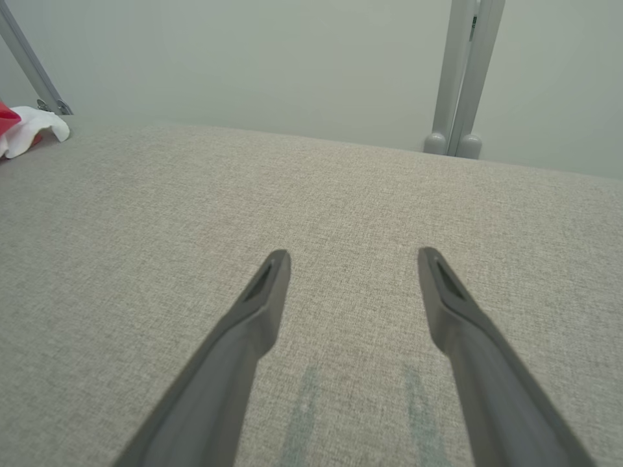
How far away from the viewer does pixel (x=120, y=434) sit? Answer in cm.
14 cm.

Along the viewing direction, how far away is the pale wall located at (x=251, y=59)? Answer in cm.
58 cm.

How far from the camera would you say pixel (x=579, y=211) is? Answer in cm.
21 cm.

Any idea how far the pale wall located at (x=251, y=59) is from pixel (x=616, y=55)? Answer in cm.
56 cm.

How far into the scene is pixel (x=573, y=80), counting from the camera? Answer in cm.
42 cm.

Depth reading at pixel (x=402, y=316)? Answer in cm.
16 cm.

